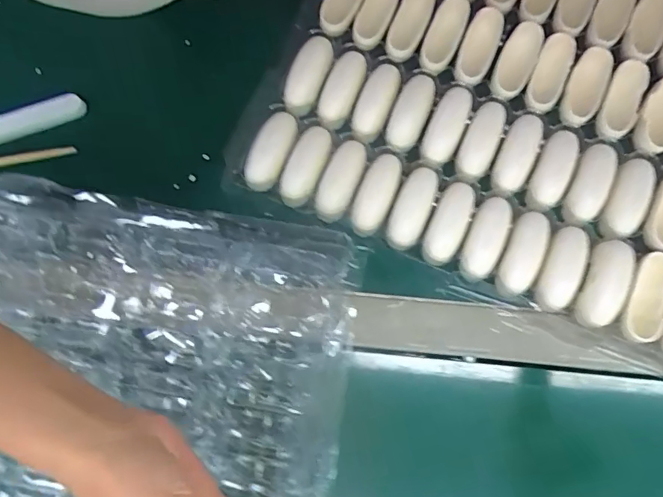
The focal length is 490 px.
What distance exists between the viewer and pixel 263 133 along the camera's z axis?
38.8 cm

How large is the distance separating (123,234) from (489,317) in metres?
0.29

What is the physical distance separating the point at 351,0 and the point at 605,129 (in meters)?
0.24

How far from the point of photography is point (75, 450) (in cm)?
21.7

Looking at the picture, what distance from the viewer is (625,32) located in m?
0.41

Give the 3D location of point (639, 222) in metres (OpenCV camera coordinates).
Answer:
(0.239, -0.020, 0.377)

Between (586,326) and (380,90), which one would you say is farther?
(380,90)

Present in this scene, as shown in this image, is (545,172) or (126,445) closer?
(126,445)

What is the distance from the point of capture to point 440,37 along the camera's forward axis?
0.41 m

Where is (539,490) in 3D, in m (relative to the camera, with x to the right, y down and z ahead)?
(0.210, 0.245, 0.493)

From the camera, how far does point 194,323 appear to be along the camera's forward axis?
0.37 m

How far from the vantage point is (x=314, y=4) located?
0.43 metres

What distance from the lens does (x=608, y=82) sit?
0.40 m

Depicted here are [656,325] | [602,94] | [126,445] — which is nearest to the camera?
[126,445]

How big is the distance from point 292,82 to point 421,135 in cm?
11.7

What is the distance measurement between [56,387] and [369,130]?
290mm

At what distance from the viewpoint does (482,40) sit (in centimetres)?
41.3

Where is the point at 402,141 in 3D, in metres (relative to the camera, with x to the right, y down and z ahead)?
(0.059, -0.088, 0.403)

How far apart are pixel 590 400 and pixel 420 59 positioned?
0.37 metres

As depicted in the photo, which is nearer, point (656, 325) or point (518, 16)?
point (656, 325)

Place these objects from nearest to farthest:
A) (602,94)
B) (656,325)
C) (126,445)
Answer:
(126,445) < (656,325) < (602,94)

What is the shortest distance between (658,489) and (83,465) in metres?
0.45

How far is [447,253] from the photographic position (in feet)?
1.23
